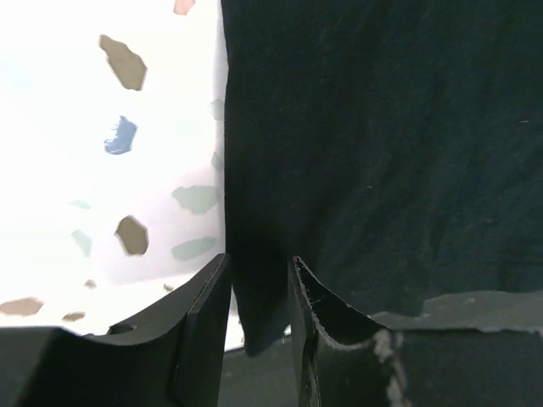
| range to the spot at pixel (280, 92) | 13 centimetres |
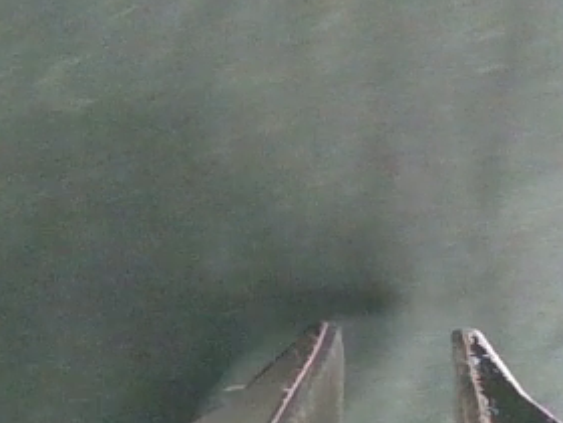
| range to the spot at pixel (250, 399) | 11 centimetres |
